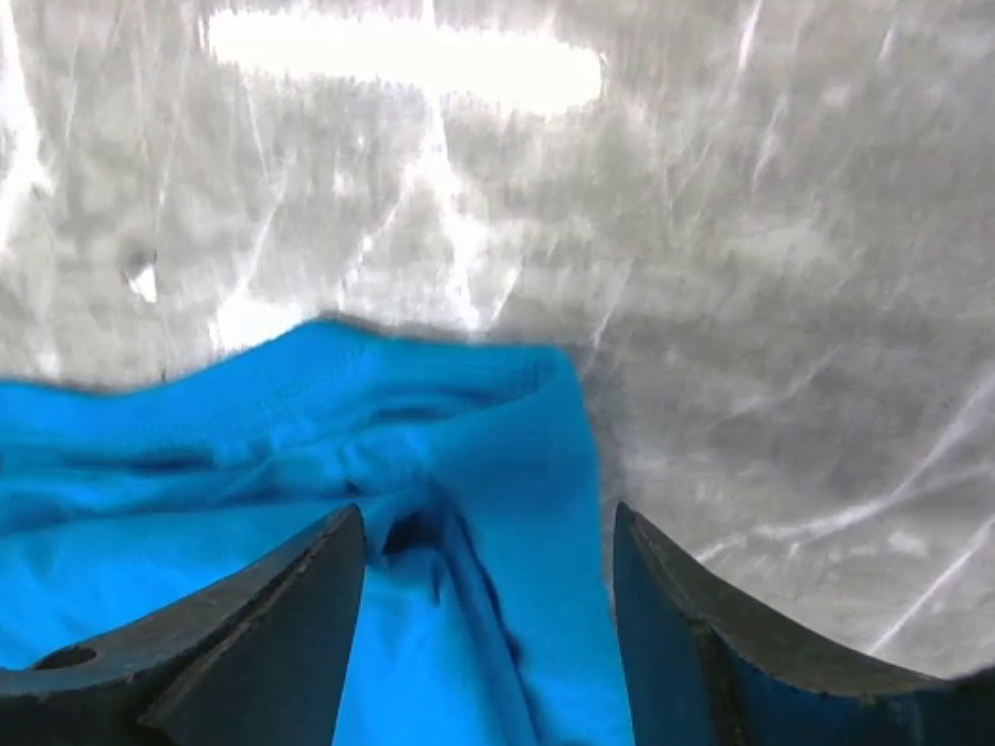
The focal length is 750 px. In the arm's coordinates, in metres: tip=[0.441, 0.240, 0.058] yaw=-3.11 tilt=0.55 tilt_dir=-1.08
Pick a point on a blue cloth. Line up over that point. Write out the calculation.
Blue cloth: pixel (74, 512)
Going straight down, the gripper lands at: (519, 472)
Offset right in the picture ≈ -0.130 m
Offset up in the picture ≈ -0.026 m
Picture right, in the arm's axes = (cos(yaw), sin(yaw)) = (cos(-3.11), sin(-3.11)) = (-1.000, -0.032)
Picture up, in the arm's axes = (-sin(yaw), cos(yaw)) = (0.032, -1.000)
Move = offset right · picture right + offset up · picture up = -0.130 · (-1.000, -0.032) + (-0.026) · (0.032, -1.000) = (0.129, 0.030) m
Target = tip + move = (0.441, 0.240) + (0.129, 0.030) = (0.570, 0.270) m
Distance to move = √(0.129² + 0.030²) = 0.132 m
Lined up already (within 0.02 m)? 0.132 ≥ 0.02, so no
